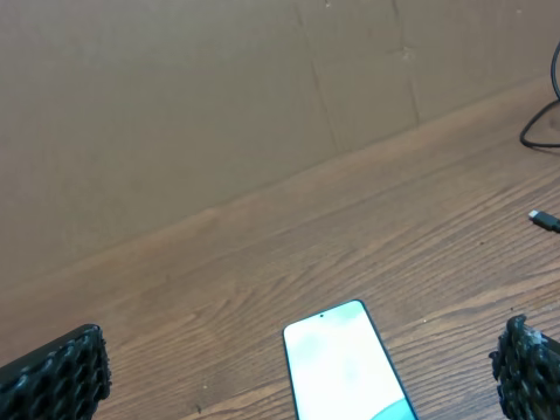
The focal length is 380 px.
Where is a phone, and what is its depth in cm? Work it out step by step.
Pixel: (348, 387)
Opposite edges: (294, 393), (389, 358)
Size in the image = sqrt((389 - 294)^2 + (393 - 358)^2) = 101 px
Physical size: about 7.4 cm
Depth = focal length * physical size / size in the image = 380 * 7.4 / 101 = 27.8 cm
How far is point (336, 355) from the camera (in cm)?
29.1
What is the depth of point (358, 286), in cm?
35.9
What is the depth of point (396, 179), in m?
0.51
